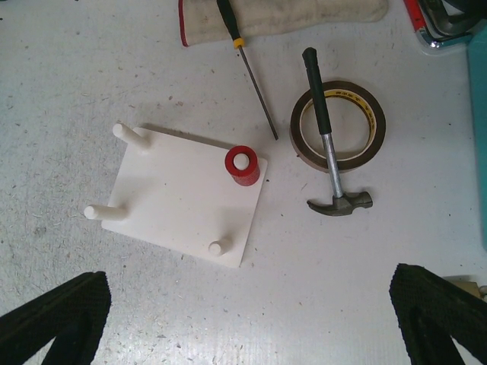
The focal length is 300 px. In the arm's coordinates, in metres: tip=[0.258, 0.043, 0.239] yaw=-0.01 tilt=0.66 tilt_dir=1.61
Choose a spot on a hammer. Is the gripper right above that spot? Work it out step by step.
Hammer: at (326, 141)
Spot straight below the gripper: (256, 251)
Error right in the picture ≈ 0.072 m
Error up in the picture ≈ 0.107 m
Picture right, in the arm's axes = (cos(yaw), sin(yaw)) = (cos(-0.01), sin(-0.01)) = (1.000, -0.010)
Picture up, in the arm's axes = (-sin(yaw), cos(yaw)) = (0.010, 1.000)
Move = error right * picture right + error up * picture up = 0.072 * (1.000, -0.010) + 0.107 * (0.010, 1.000) = (0.073, 0.106) m
Target = tip + move = (0.258, 0.043) + (0.073, 0.106) = (0.331, 0.149) m
Distance to move = sqrt(0.073^2 + 0.106^2) = 0.129 m
Lined up (within 0.02 m)? 0.129 >= 0.02, so no
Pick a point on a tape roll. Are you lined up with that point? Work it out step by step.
Tape roll: at (358, 94)
Spot straight below the gripper: (256, 251)
Error right in the picture ≈ 0.112 m
Error up in the picture ≈ 0.165 m
Picture right, in the arm's axes = (cos(yaw), sin(yaw)) = (cos(-0.01), sin(-0.01)) = (1.000, -0.010)
Picture up, in the arm's axes = (-sin(yaw), cos(yaw)) = (0.010, 1.000)
Move = error right * picture right + error up * picture up = 0.112 * (1.000, -0.010) + 0.165 * (0.010, 1.000) = (0.114, 0.164) m
Target = tip + move = (0.258, 0.043) + (0.114, 0.164) = (0.372, 0.207) m
Distance to move = sqrt(0.114^2 + 0.164^2) = 0.200 m
Lined up (within 0.02 m)? 0.200 >= 0.02, so no
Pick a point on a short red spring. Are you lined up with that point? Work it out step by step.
Short red spring: at (241, 165)
Spot straight below the gripper: (256, 251)
Error right in the picture ≈ -0.011 m
Error up in the picture ≈ 0.078 m
Picture right, in the arm's axes = (cos(yaw), sin(yaw)) = (cos(-0.01), sin(-0.01)) = (1.000, -0.010)
Picture up, in the arm's axes = (-sin(yaw), cos(yaw)) = (0.010, 1.000)
Move = error right * picture right + error up * picture up = -0.011 * (1.000, -0.010) + 0.078 * (0.010, 1.000) = (-0.010, 0.078) m
Target = tip + move = (0.258, 0.043) + (-0.010, 0.078) = (0.248, 0.121) m
Distance to move = sqrt((-0.010)^2 + 0.078^2) = 0.079 m
Lined up (within 0.02 m)? 0.079 >= 0.02, so no
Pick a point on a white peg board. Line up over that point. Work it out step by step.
White peg board: at (182, 201)
Spot straight below the gripper: (256, 251)
Error right in the picture ≈ -0.079 m
Error up in the picture ≈ 0.054 m
Picture right, in the arm's axes = (cos(yaw), sin(yaw)) = (cos(-0.01), sin(-0.01)) = (1.000, -0.010)
Picture up, in the arm's axes = (-sin(yaw), cos(yaw)) = (0.010, 1.000)
Move = error right * picture right + error up * picture up = -0.079 * (1.000, -0.010) + 0.054 * (0.010, 1.000) = (-0.078, 0.055) m
Target = tip + move = (0.258, 0.043) + (-0.078, 0.055) = (0.180, 0.098) m
Distance to move = sqrt((-0.078)^2 + 0.055^2) = 0.095 m
Lined up already (within 0.02 m)? 0.095 >= 0.02, so no
